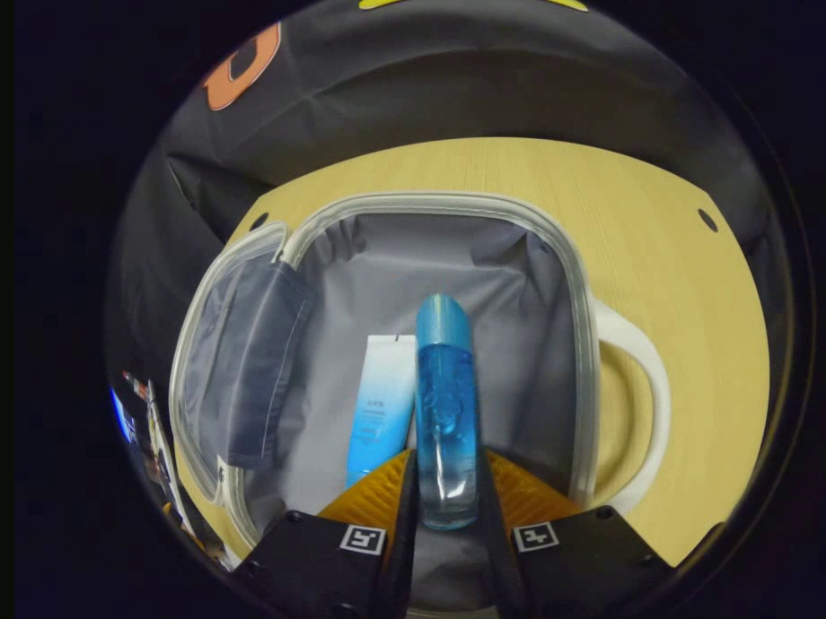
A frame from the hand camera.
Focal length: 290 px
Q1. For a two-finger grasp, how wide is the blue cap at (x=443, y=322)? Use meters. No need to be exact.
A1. 0.03 meters.

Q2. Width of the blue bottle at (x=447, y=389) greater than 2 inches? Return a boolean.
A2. False

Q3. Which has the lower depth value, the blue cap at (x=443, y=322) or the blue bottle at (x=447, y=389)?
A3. The blue bottle.

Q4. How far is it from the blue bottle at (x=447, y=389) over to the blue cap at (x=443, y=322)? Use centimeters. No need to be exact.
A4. 5 centimeters.

